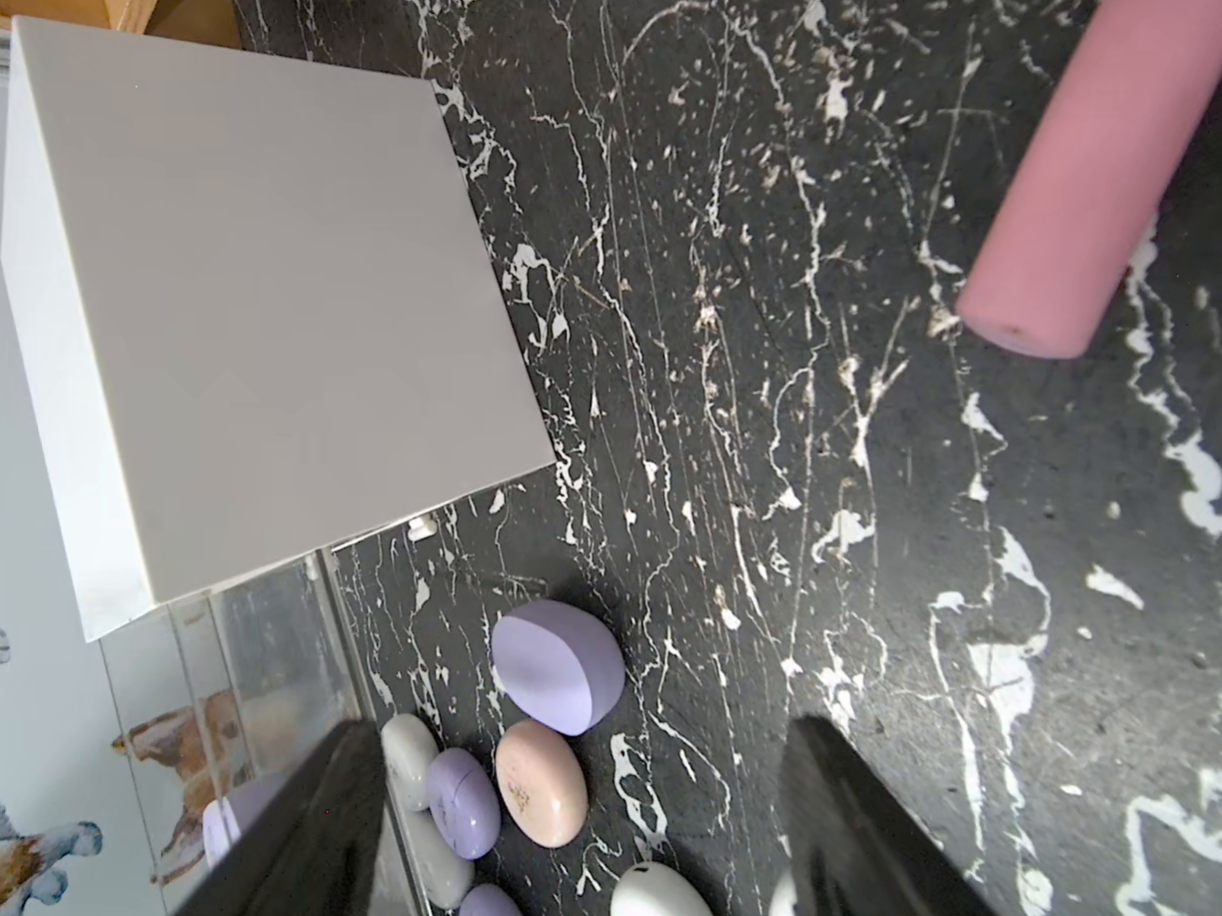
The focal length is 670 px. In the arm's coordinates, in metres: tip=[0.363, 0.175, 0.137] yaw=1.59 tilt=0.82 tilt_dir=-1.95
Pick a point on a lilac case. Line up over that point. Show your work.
Lilac case: pixel (463, 800)
Where the gripper would land: (908, 512)
Offset right in the image ≈ -0.197 m
Offset up in the image ≈ -0.193 m
Image right, in the arm's axes = (cos(yaw), sin(yaw)) = (cos(1.59), sin(1.59)) = (-0.019, 1.000)
Image up, in the arm's axes = (-sin(yaw), cos(yaw)) = (-1.000, -0.019)
Move = offset right · image right + offset up · image up = -0.197 · (-0.019, 1.000) + (-0.193) · (-1.000, -0.019) = (0.197, -0.193) m
Target = tip + move = (0.363, 0.175) + (0.197, -0.193) = (0.560, -0.018) m
Length of the move = √(0.197² + (-0.193)²) = 0.276 m
Lined up before moving (within 0.02 m)? 0.276 ≥ 0.02, so no
